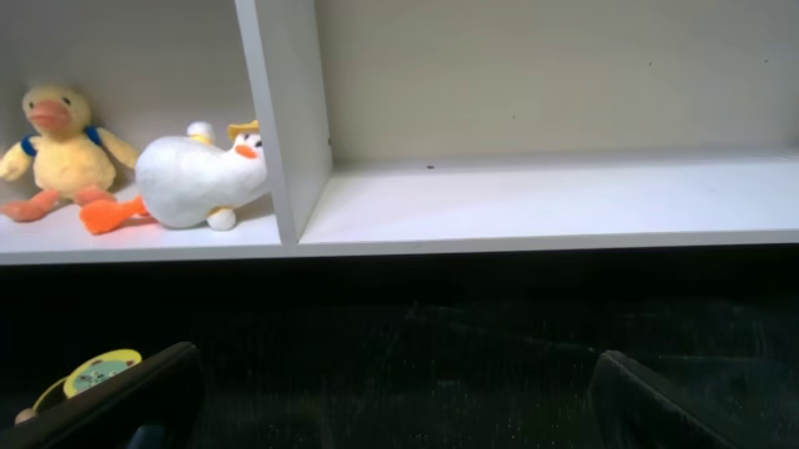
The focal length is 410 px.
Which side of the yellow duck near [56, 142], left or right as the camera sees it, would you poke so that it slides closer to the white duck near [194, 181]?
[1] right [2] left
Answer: [2]
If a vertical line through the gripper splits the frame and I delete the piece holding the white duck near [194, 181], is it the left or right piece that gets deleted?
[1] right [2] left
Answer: [2]
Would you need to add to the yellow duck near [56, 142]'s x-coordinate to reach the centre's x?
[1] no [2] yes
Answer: [2]
